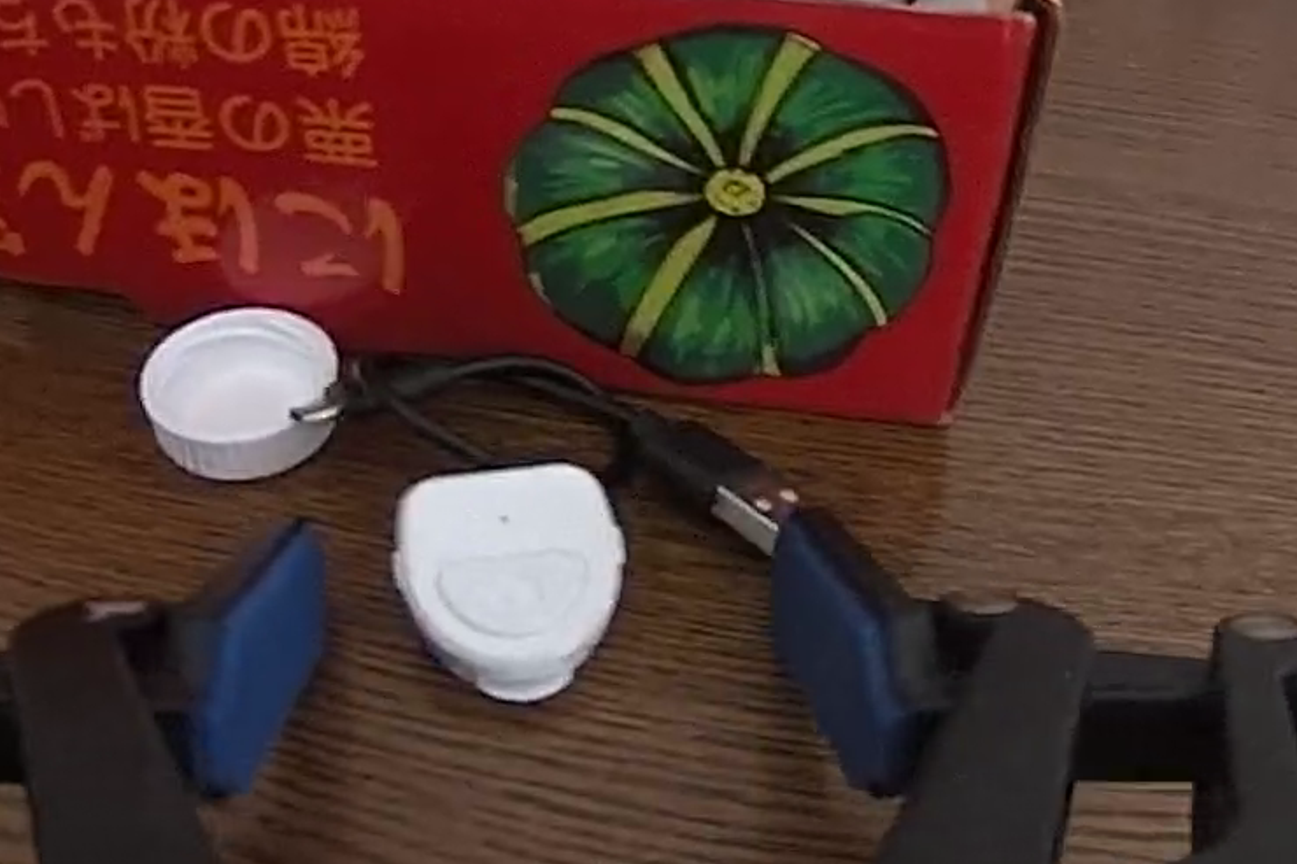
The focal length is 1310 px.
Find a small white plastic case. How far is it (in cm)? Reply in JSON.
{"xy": [512, 558], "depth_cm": 16.0}
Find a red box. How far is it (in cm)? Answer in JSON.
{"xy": [668, 193], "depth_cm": 17.5}
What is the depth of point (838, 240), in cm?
17.4
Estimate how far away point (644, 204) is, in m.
0.177
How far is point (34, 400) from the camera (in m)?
0.200
